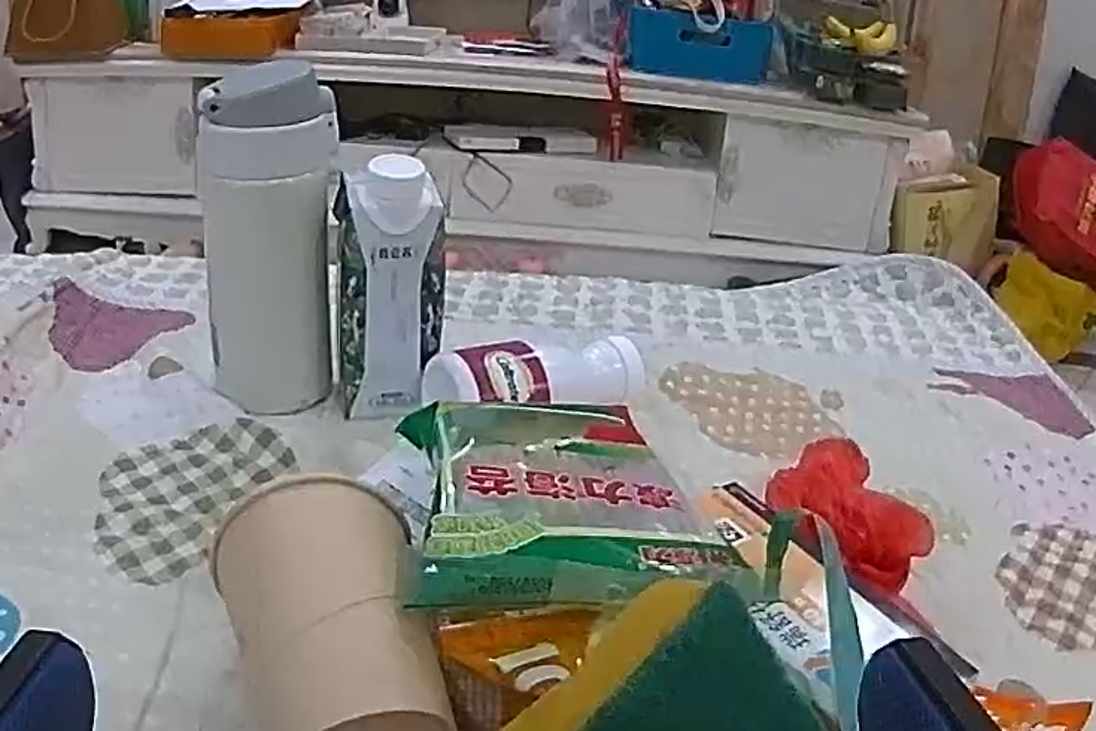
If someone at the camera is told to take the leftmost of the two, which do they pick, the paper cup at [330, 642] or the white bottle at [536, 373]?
the paper cup
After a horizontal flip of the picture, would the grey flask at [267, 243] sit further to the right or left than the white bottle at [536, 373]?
right
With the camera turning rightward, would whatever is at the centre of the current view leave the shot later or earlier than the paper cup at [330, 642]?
later
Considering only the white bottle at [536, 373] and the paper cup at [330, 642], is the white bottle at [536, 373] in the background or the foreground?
the background
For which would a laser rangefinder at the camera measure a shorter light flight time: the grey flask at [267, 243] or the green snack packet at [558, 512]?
the green snack packet
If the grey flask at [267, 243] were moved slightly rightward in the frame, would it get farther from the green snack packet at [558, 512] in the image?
no
